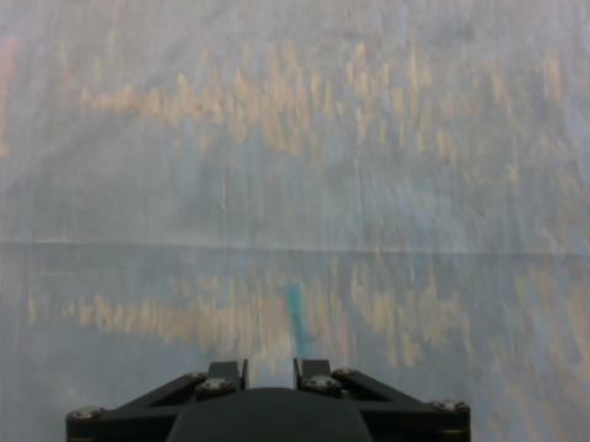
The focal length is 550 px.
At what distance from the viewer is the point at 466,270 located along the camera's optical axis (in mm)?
344

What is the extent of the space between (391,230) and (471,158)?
0.216 ft

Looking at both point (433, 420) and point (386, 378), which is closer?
point (433, 420)

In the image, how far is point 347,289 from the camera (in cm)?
34.8

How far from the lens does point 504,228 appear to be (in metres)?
0.34

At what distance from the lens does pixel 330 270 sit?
34.9 cm

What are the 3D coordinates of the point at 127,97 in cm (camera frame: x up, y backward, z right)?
(8.1, -36.1, -11.0)

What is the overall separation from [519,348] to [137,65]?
0.30 metres

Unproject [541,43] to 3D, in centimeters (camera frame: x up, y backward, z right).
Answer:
(10.9, -34.7, 15.1)

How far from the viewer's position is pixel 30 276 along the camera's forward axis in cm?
36.0

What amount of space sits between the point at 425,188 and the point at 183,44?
0.18 m

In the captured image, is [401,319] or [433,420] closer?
[433,420]

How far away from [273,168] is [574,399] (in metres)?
0.23

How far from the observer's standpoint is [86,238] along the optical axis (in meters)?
0.36

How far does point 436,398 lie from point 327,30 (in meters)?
0.24

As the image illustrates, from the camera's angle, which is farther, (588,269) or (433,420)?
(588,269)

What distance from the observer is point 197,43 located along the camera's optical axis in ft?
1.18

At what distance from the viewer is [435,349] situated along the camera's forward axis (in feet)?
1.12

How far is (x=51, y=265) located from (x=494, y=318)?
0.926 feet

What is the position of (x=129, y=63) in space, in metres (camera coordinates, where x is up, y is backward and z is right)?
(0.104, -0.362, -0.109)

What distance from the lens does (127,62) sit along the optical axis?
1.188 ft
